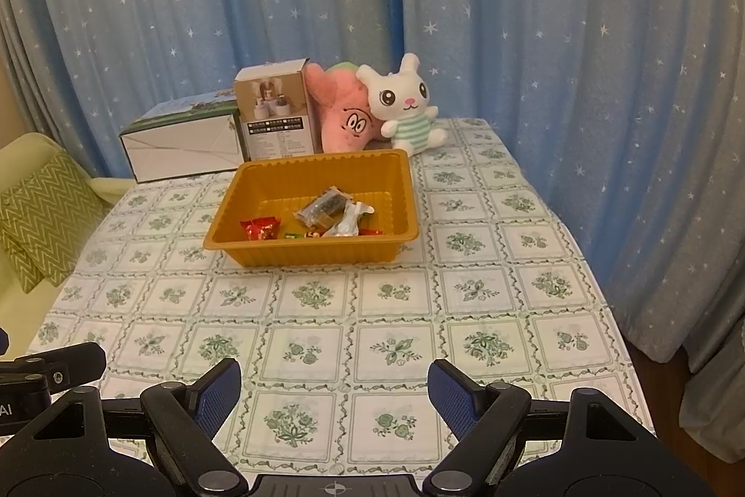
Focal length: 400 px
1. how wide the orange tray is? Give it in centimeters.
26.9
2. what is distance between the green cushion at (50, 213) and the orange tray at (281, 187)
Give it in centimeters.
101.2
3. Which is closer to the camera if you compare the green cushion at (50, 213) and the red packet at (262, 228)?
red packet
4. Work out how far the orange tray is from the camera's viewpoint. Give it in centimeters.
63.7
